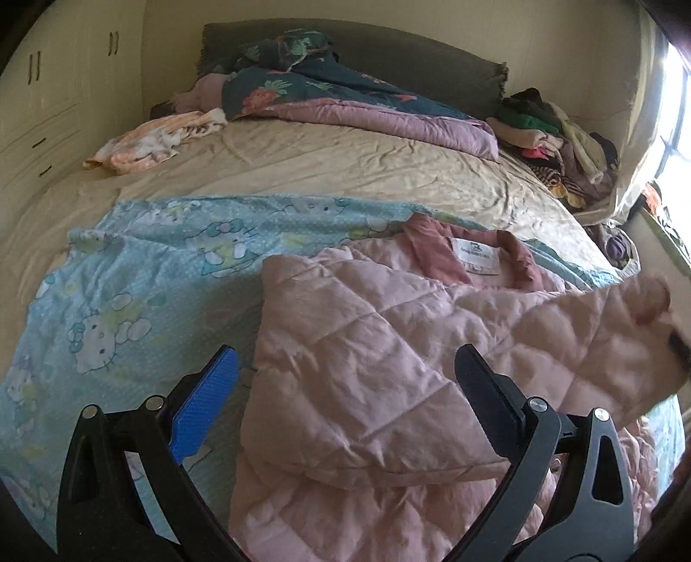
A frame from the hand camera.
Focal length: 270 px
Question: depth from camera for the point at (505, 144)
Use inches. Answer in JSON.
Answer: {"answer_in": 52.8}

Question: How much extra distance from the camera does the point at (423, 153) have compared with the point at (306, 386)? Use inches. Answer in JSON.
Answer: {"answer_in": 25.5}

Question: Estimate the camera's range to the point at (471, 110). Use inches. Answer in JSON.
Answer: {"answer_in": 55.8}

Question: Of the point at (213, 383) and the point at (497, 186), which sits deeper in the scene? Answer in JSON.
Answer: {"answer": "point at (497, 186)"}

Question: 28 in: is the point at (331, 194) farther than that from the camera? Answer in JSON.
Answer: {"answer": false}

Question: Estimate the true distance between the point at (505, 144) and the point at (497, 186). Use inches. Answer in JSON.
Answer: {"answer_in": 39.2}

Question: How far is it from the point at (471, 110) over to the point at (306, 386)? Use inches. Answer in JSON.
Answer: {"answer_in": 77.2}

